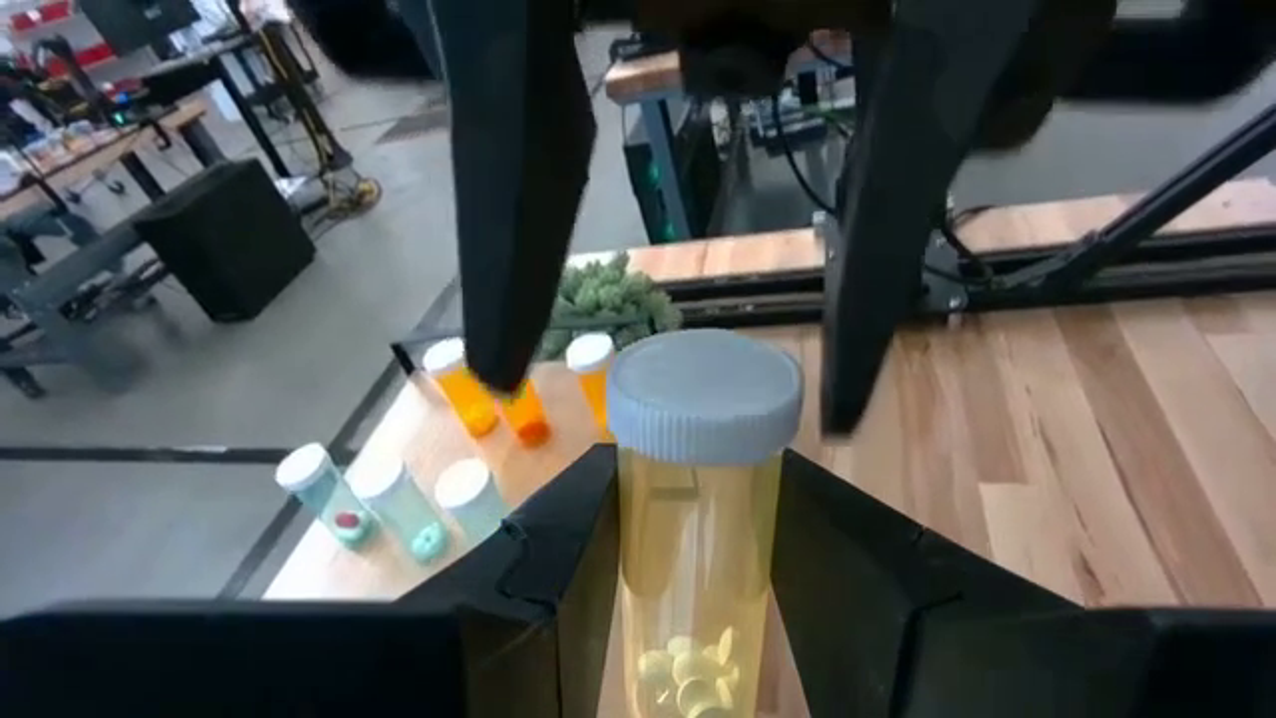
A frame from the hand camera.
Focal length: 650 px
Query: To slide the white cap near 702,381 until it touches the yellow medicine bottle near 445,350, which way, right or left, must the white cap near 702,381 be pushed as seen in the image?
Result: left
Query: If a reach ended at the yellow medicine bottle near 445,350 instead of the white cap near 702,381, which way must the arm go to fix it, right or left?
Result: right
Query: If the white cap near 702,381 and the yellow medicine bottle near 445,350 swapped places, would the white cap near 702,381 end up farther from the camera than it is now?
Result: yes
